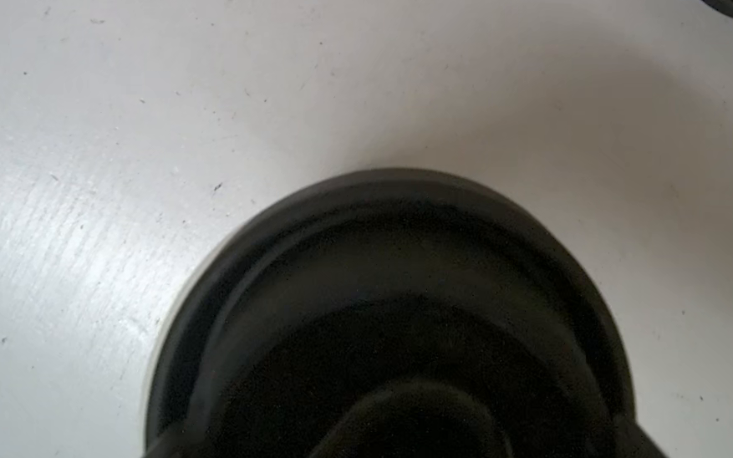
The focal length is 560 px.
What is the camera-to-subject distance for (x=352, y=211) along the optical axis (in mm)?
99

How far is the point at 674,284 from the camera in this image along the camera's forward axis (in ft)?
0.74

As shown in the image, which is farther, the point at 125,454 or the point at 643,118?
the point at 125,454

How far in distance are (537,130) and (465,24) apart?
0.158 feet

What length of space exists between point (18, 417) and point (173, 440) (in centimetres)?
17.5

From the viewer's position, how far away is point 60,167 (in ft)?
0.70

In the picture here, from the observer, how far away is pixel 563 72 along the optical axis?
21.0 centimetres

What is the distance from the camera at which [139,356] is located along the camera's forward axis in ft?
0.74

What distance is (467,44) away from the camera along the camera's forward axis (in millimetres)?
207

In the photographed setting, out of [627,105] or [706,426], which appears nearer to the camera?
[627,105]

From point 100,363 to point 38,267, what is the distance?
1.59 inches

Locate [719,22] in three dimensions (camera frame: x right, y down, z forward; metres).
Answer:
(0.141, -0.077, 0.207)

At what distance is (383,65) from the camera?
0.21m

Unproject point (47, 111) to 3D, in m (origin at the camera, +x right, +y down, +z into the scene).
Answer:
(-0.116, -0.042, 0.210)

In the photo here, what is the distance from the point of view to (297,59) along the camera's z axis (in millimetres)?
208

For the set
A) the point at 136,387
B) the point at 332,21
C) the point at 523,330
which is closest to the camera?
the point at 523,330

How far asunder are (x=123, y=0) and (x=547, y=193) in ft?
0.57

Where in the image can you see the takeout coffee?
[389, 268]
